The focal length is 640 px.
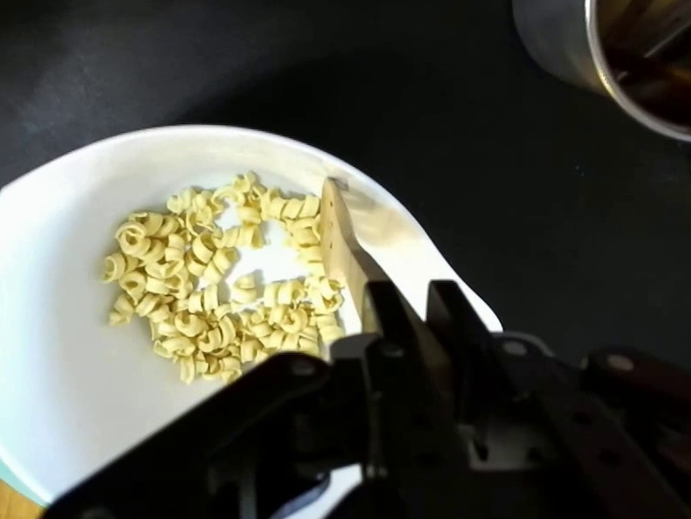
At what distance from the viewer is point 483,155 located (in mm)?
491

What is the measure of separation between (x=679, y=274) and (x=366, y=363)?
1.593 feet

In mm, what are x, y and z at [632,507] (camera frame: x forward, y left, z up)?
(80, -35, -30)

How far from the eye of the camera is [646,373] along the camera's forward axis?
122 mm

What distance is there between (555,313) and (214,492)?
1.588 feet

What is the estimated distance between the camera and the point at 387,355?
12.8 centimetres

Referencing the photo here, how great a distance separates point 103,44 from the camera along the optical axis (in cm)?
45.3

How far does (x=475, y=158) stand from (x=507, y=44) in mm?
82

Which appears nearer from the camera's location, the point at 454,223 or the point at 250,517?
the point at 250,517

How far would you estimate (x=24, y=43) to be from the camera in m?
0.452

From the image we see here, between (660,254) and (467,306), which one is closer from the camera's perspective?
(467,306)

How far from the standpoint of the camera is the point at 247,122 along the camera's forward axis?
474mm

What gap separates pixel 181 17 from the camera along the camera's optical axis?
0.447m

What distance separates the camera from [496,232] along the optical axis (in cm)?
51.3

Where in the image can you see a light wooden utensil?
(338, 232)

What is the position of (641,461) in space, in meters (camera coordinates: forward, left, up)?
(0.091, -0.041, -0.028)

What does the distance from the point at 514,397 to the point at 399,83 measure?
15.30 inches

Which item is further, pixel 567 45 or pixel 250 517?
pixel 567 45
